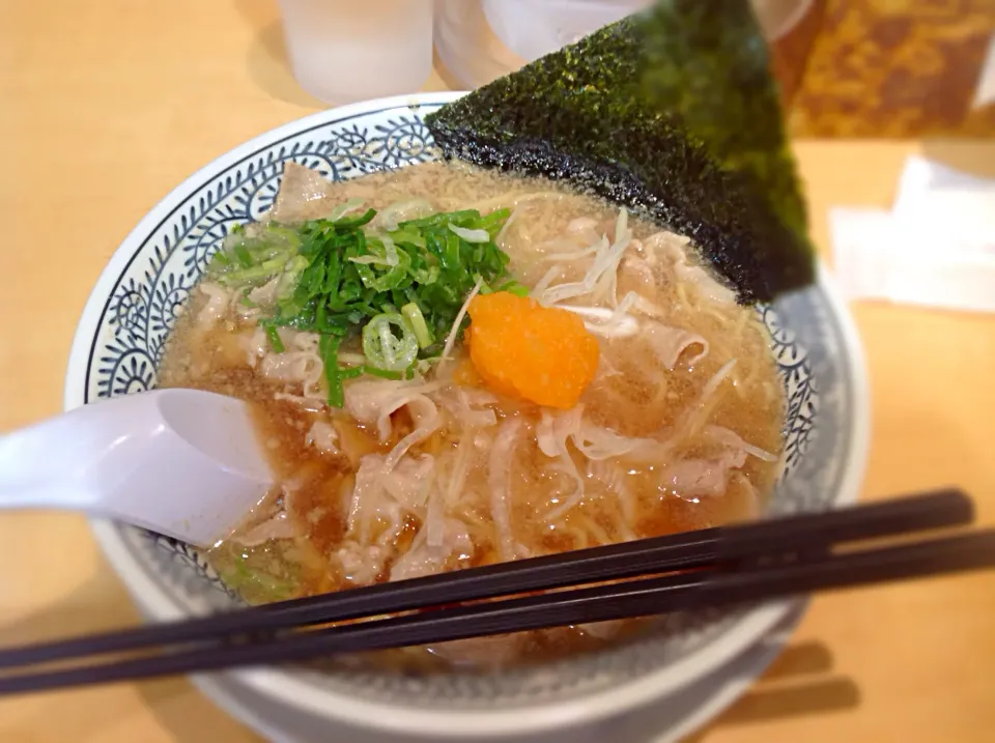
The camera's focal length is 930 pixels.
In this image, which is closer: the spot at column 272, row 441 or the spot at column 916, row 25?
the spot at column 916, row 25
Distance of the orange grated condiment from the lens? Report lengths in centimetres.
28.8 centimeters
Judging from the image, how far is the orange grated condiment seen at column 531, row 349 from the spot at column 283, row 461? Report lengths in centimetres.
8.4 centimeters
